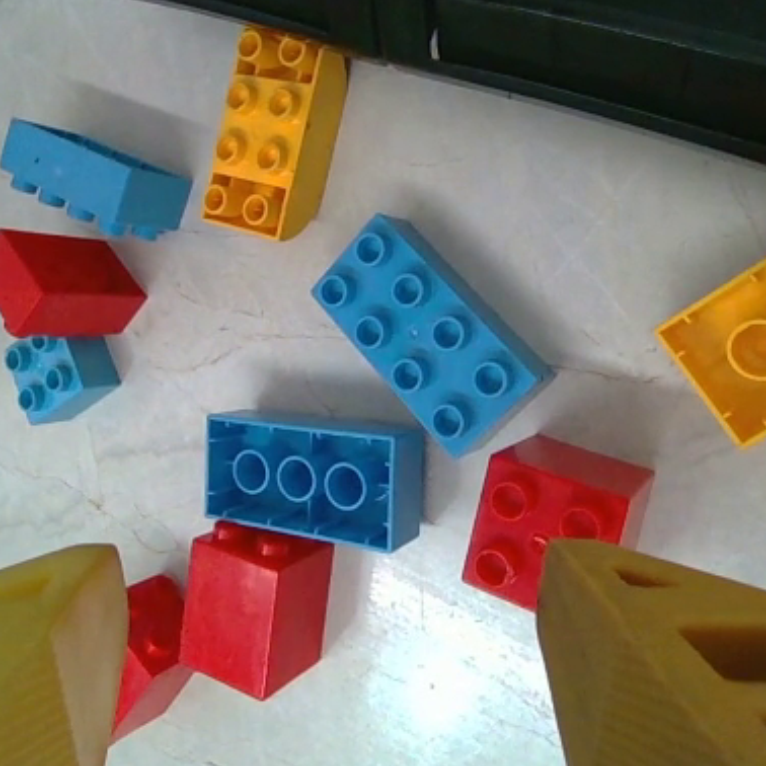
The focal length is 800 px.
If a vertical line swept across the image from right to left, which would it hit last: the red brick near (556, 513) or the long blue brick near (432, 333)?
Answer:
the long blue brick
Pushing the yellow-orange brick near (276, 134) away from the red brick near (556, 513): left or right, camera view?
Answer:
left
From the camera's view, is it untrue that the long blue brick near (432, 333) is not to the right of the yellow-orange brick near (276, 134)?
Answer:
yes
Suppose the picture is drawn on a screen starting at its bottom row. Which shows up first, the long blue brick near (432, 333) or the yellow-orange brick near (276, 134)?
Answer:
the long blue brick
